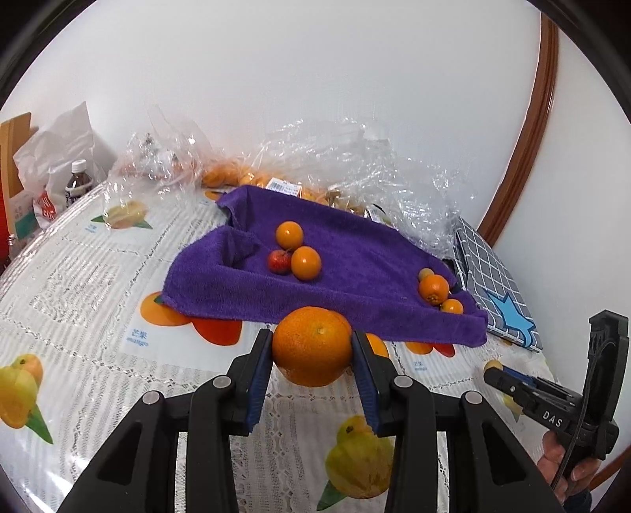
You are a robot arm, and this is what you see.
distance camera the spot at (365, 114)
Measure in inches.
17.2 in.
So how far away from us is the spot at (287, 403) in this picture in inches?
5.7 in.
Say the depth of the spot at (431, 122). Measure in inches.
17.9 in.
Say the depth of the spot at (355, 231). Measure in inches.
15.3 in.
What's the 3D distance the spot at (292, 141) to the spot at (431, 122) in inches?
13.9 in.
How far away does the spot at (340, 143) sit from the point where this was shot in inches?
16.9 in.
